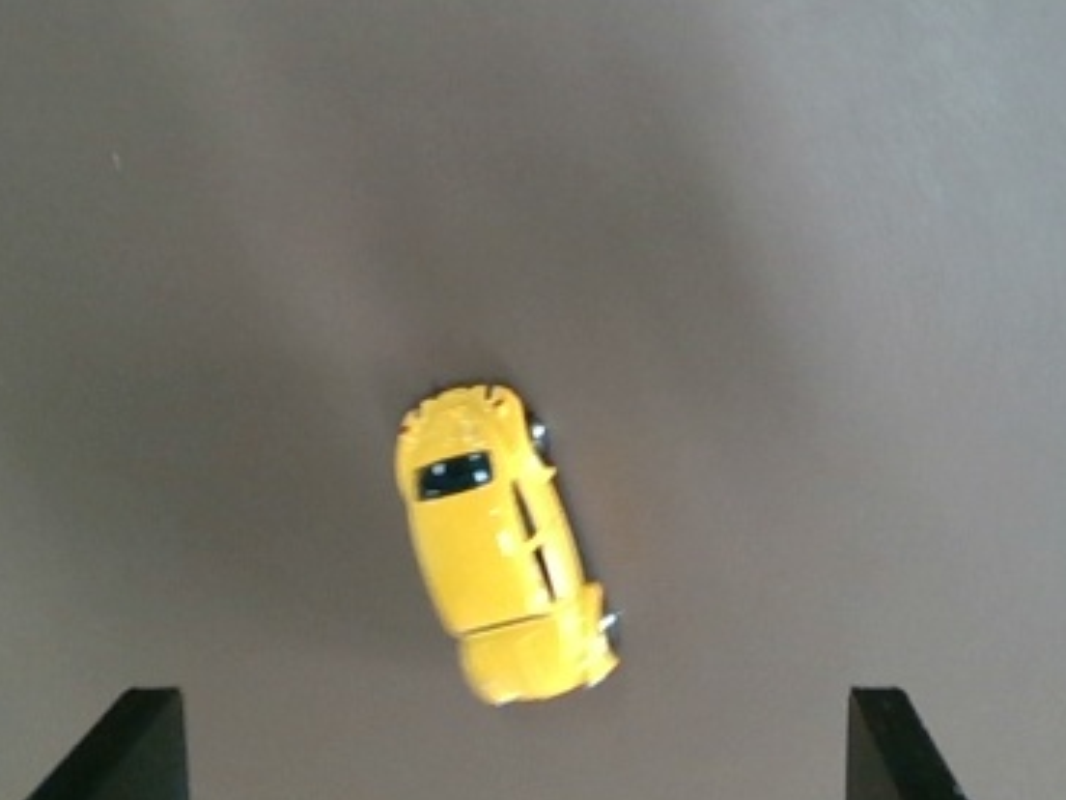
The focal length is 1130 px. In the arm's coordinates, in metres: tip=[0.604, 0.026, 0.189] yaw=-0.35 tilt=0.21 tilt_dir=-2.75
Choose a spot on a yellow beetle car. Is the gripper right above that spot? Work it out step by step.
Yellow beetle car: at (514, 592)
Going straight down, the gripper lands at: (655, 340)
Offset right in the picture ≈ -0.039 m
Offset up in the picture ≈ -0.068 m
Picture right, in the arm's axes = (cos(yaw), sin(yaw)) = (cos(-0.35), sin(-0.35)) = (0.939, -0.343)
Picture up, in the arm's axes = (-sin(yaw), cos(yaw)) = (0.343, 0.939)
Move = offset right × picture right + offset up × picture up = -0.039 × (0.939, -0.343) + (-0.068) × (0.343, 0.939) = (-0.060, -0.050) m
Target = tip + move = (0.604, 0.026) + (-0.060, -0.050) = (0.544, -0.024) m
Distance to move = √((-0.060)² + (-0.050)²) = 0.078 m
Lined up (within 0.02 m)? 0.078 ≥ 0.02, so no
